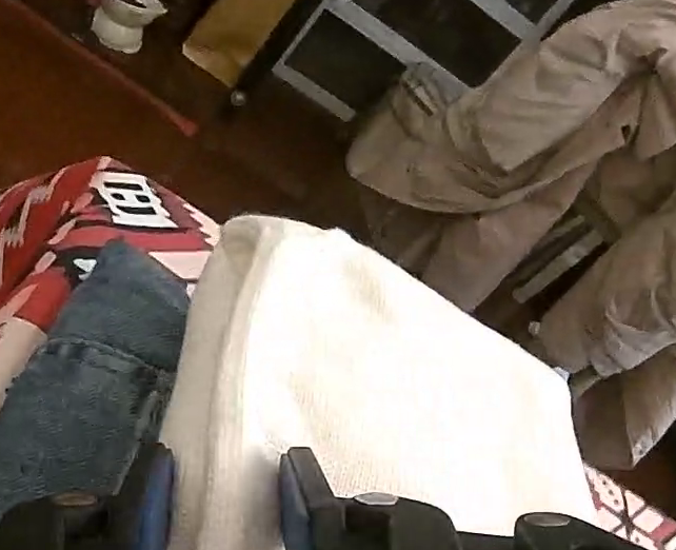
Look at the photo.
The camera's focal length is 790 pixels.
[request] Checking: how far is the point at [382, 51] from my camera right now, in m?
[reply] Its depth is about 1.724 m.
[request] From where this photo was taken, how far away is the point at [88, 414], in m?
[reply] The camera is 0.202 m from the point at [88, 414].
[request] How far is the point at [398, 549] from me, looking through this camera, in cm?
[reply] Somewhere near 8.7 cm.
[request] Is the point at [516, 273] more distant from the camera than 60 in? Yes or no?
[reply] No.
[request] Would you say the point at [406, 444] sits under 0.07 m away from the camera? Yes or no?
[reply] No.
